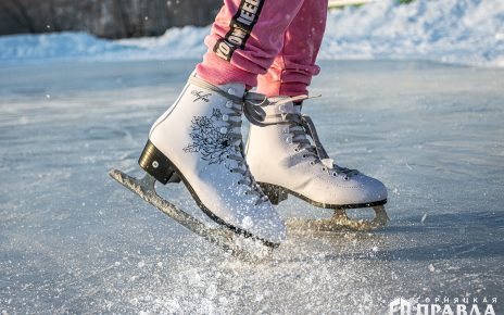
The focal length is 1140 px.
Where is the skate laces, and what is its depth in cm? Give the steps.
Location: (235, 130)
Edge pixels: (231, 95), (257, 204)
Apparent size = √((257 - 231)² + (204 - 95)²) = 112 px
True size ≈ 17.6 cm
Depth = focal length × true size / apparent size = 1140 × 17.6 / 112 = 179.1 cm
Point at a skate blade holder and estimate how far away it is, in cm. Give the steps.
Location: (191, 222)
Edge pixels: (109, 172), (265, 259)
Apparent size = √((265 - 109)² + (259 - 172)²) = 179 px
True size ≈ 27.1 cm
Depth = focal length × true size / apparent size = 1140 × 27.1 / 179 = 172.6 cm
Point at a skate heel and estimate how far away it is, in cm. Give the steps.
Location: (158, 164)
Edge pixels: (143, 148), (174, 181)
Apparent size = √((174 - 143)² + (181 - 148)²) = 45 px
True size ≈ 7.1 cm
Depth = focal length × true size / apparent size = 1140 × 7.1 / 45 = 179.9 cm
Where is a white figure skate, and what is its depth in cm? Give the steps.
Location: (208, 163)
Edge pixels: (181, 93), (238, 250)
Apparent size = √((238 - 181)² + (250 - 93)²) = 167 px
True size ≈ 25.8 cm
Depth = focal length × true size / apparent size = 1140 × 25.8 / 167 = 176.1 cm
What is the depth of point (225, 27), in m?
1.740
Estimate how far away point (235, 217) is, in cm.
171.7
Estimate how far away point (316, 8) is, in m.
1.991
